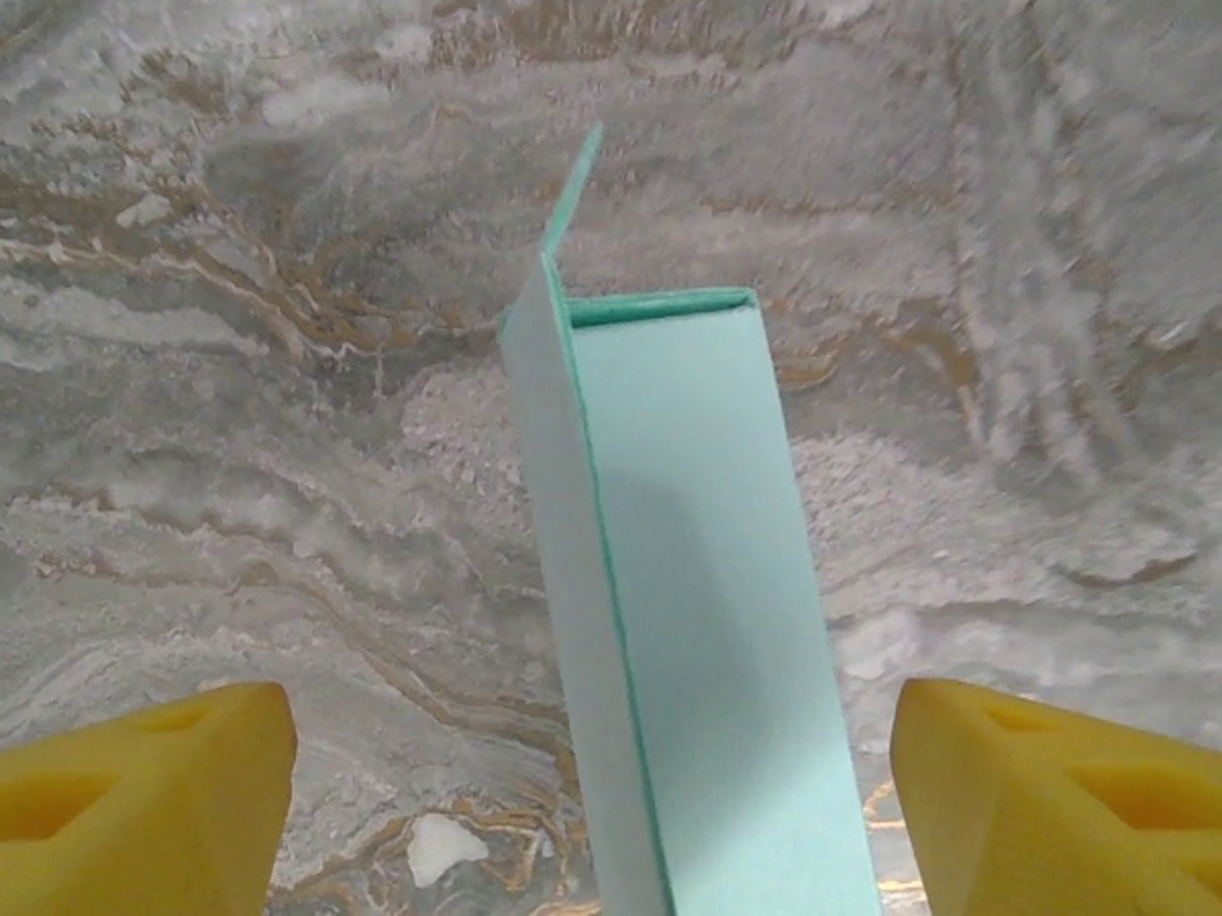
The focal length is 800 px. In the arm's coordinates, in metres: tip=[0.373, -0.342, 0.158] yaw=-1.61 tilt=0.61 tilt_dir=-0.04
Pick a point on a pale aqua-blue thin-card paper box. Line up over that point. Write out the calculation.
Pale aqua-blue thin-card paper box: pixel (706, 727)
Going straight down, the gripper lands at: (589, 631)
Offset right in the picture ≈ 0.017 m
Offset up in the picture ≈ -0.004 m
Picture right, in the arm's axes = (cos(yaw), sin(yaw)) = (cos(-1.61), sin(-1.61)) = (-0.039, -0.999)
Picture up, in the arm's axes = (-sin(yaw), cos(yaw)) = (0.999, -0.039)
Move = offset right × picture right + offset up × picture up = 0.017 × (-0.039, -0.999) + (-0.004) × (0.999, -0.039) = (-0.005, -0.017) m
New position = tip + move = (0.373, -0.342) + (-0.005, -0.017) = (0.368, -0.359) m
Distance to move = √((-0.005)² + (-0.017)²) = 0.018 m
Already lined up (within 0.02 m)? 0.018 < 0.02, so yes
